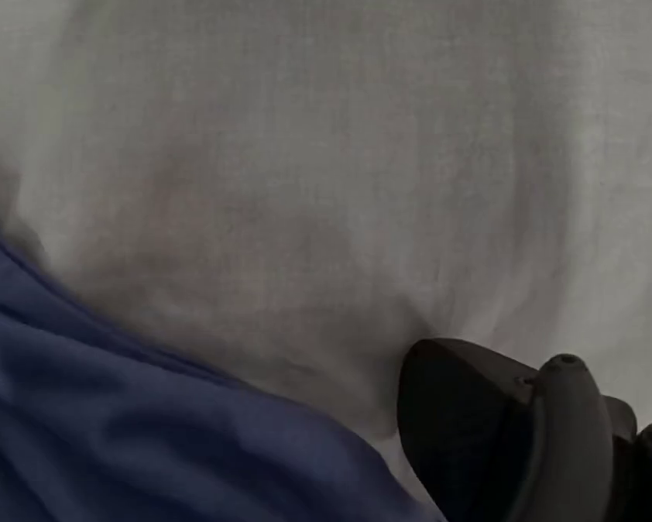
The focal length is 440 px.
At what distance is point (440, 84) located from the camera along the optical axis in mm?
72

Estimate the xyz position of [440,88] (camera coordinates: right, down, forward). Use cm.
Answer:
(2.1, -2.8, 7.2)

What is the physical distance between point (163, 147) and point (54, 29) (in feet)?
0.094

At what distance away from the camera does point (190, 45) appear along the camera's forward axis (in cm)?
6.1

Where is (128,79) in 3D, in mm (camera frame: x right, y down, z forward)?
(-31, -28, 60)

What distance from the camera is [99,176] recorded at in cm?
6.2

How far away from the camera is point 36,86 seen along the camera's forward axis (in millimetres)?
56

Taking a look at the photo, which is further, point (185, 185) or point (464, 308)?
point (464, 308)

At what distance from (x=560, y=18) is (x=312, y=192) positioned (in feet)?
0.210

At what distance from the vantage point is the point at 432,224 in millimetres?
81

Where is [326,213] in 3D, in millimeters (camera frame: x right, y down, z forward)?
(0, -8, 75)

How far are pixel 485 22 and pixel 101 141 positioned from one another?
72 millimetres

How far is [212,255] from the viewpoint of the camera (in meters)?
0.073

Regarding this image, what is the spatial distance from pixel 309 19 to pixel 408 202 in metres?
0.036

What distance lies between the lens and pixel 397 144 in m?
0.075

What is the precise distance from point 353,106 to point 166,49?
0.033 metres

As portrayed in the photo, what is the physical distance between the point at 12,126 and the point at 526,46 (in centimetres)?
9.7

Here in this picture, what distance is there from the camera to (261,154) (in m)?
0.070

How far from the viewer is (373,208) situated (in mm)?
77

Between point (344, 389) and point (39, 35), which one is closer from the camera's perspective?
point (39, 35)

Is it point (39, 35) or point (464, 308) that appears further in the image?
point (464, 308)
